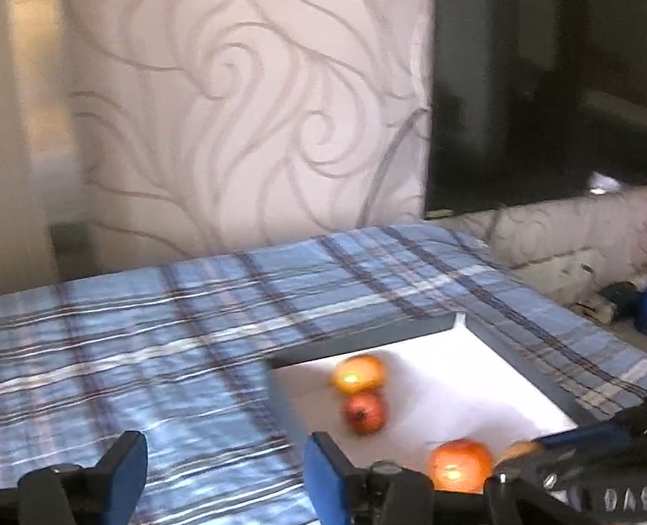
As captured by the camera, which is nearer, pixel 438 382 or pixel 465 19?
pixel 438 382

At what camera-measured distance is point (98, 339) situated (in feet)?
1.45

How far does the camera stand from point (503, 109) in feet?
2.54

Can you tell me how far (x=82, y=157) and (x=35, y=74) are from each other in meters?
0.14

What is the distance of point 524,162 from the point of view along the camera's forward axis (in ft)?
2.76

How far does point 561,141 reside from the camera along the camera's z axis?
874mm

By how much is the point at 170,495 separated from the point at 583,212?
1100mm

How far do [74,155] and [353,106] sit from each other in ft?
1.27

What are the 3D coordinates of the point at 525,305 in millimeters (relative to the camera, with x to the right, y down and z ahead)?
(210, 40, 529)

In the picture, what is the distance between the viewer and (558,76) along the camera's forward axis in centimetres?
81.0

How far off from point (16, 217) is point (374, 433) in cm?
43.8

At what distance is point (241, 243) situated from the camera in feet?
2.43

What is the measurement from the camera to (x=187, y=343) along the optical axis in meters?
0.45

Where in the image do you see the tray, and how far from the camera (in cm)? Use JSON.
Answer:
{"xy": [362, 346], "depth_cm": 40.3}

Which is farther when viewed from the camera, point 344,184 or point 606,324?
point 606,324

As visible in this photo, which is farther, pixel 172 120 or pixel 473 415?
pixel 172 120

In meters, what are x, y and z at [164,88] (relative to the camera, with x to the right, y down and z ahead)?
(-0.182, -0.212, 0.606)

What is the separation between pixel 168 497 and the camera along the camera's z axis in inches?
11.55
